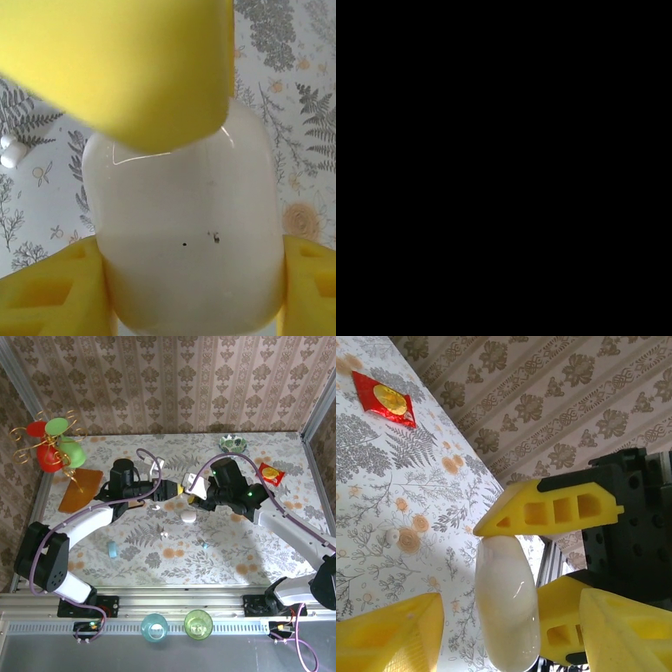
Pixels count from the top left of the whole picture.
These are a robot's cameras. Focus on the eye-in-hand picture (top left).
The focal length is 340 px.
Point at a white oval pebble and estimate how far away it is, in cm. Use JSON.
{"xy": [13, 155], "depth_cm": 26.4}
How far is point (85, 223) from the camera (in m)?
0.276
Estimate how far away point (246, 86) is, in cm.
37.9
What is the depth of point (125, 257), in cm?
7.2
